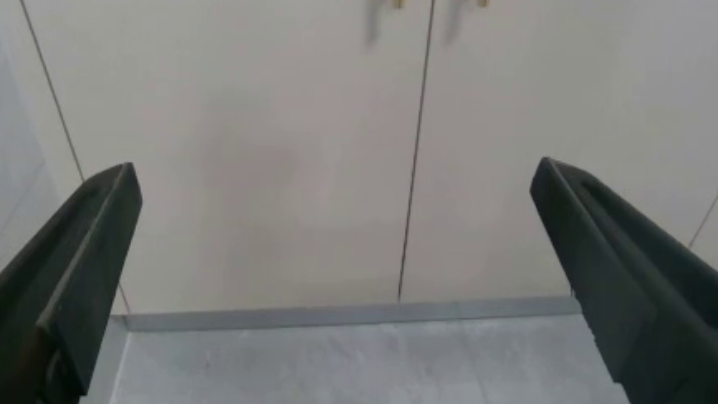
Query: i need the depth for the surface at x=594, y=376
I need it in metres. Reply in plain English.
Result: Maybe 0.855 metres.
Query: what depth is the surface at x=316, y=399 at
I need it in metres. Reply in plain English.
Result: Roughly 0.788 metres from the viewpoint.
Query: depth of the surface at x=654, y=164
I need it in metres. Reply in plain English.
Result: Its depth is about 0.718 metres.
Query: The surface at x=667, y=95 is how far from the camera (metres)? Reply in plain English.
Result: Depth: 0.653 metres.
Query: Find the depth of the surface at x=396, y=65. I need it in metres. Reply in plain English.
Result: Estimated at 0.565 metres.
Query: Range to the surface at x=546, y=348 (metres)? Reply in plain English.
Result: 0.882 metres or so.
